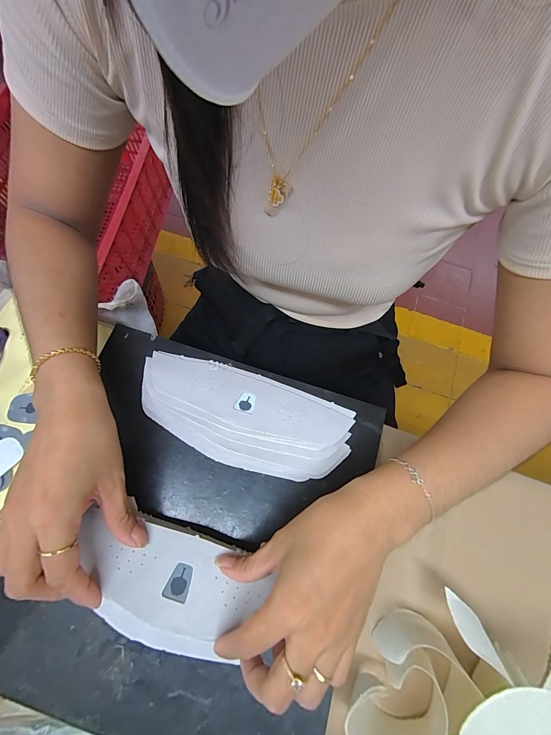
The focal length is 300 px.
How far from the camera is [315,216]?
215 millimetres

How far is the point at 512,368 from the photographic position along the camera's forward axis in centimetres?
25.7

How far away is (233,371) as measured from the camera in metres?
0.297

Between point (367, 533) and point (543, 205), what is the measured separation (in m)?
0.226

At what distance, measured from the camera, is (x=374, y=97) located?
161mm

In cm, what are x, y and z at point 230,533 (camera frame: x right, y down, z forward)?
(-4.0, 14.7, 26.8)

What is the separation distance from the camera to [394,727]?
232 millimetres

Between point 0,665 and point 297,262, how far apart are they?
1.279ft

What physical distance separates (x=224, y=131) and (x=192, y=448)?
0.252 meters

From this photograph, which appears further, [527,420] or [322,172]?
[527,420]

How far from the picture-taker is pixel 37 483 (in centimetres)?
19.3

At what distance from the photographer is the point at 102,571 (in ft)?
0.732

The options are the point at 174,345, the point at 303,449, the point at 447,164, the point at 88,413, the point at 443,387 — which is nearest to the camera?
the point at 447,164

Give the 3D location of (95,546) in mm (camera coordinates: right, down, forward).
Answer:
(-137, 136, 229)

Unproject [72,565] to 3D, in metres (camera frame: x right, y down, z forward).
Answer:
(-0.131, 0.127, 0.194)

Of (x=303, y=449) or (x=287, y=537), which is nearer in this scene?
(x=287, y=537)

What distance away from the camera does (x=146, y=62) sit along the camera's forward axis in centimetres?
18.1

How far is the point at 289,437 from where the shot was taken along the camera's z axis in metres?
0.261

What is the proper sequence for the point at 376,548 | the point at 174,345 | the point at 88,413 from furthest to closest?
1. the point at 174,345
2. the point at 88,413
3. the point at 376,548

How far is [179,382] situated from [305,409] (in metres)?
0.121

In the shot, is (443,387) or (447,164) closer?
(447,164)

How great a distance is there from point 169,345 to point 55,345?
4.06 inches

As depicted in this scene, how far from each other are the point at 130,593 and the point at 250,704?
12.7cm
